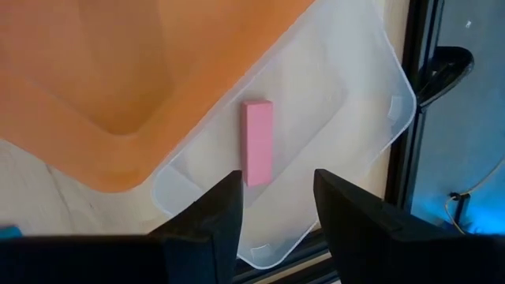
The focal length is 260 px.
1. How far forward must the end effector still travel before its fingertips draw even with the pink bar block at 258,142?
11.3 cm
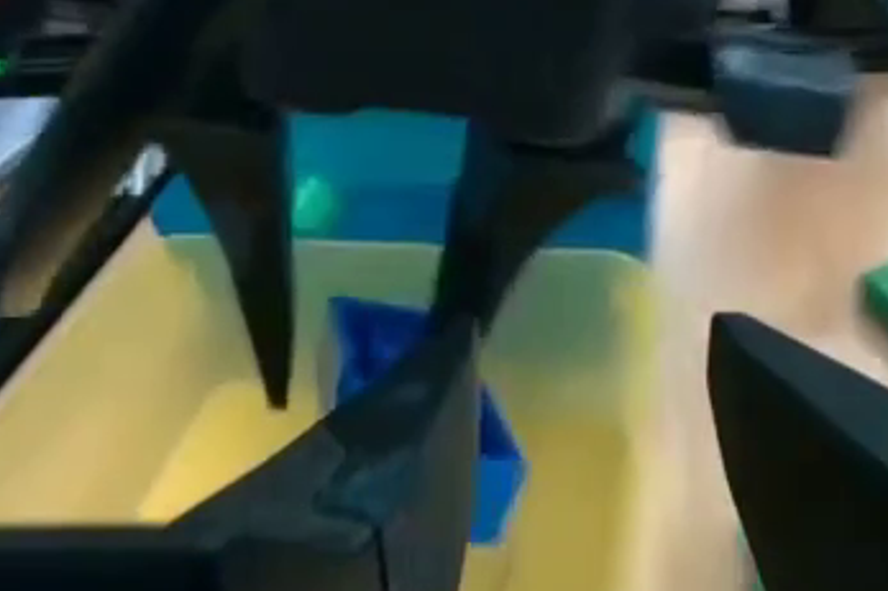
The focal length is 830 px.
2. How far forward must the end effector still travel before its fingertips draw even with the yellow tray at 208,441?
16.4 cm
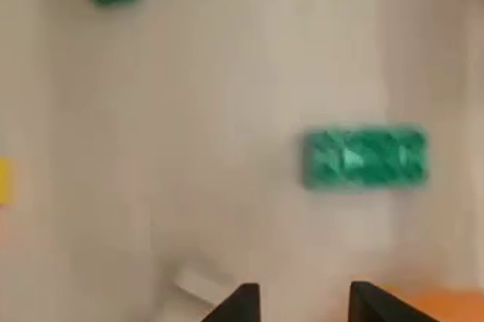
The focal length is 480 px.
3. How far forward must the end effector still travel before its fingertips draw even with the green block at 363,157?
15.6 cm
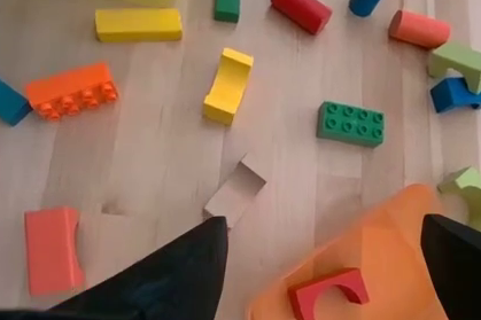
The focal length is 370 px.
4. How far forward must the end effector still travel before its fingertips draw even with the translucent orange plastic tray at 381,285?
20.1 cm
